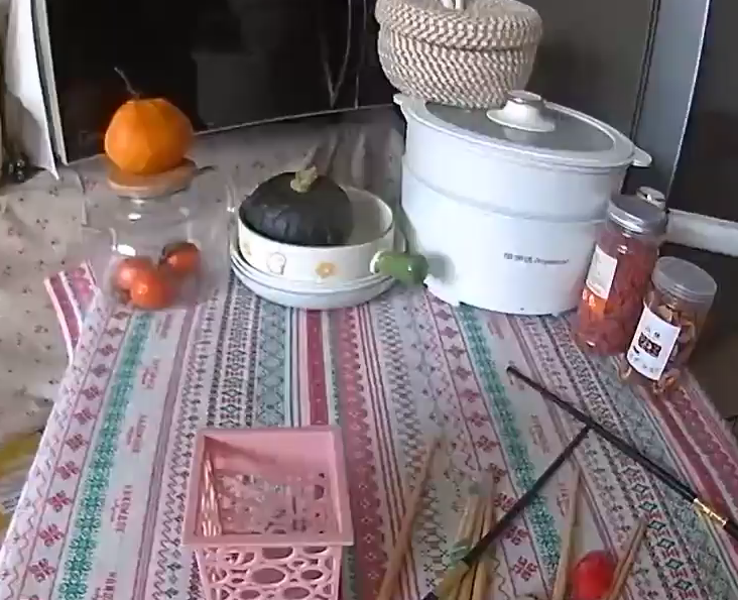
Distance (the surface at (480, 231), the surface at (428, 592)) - 13 in.
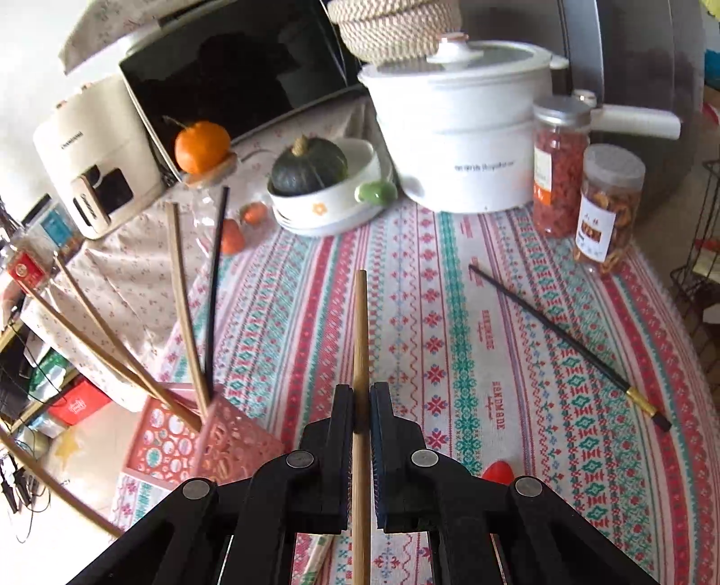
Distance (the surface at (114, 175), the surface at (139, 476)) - 22 in.
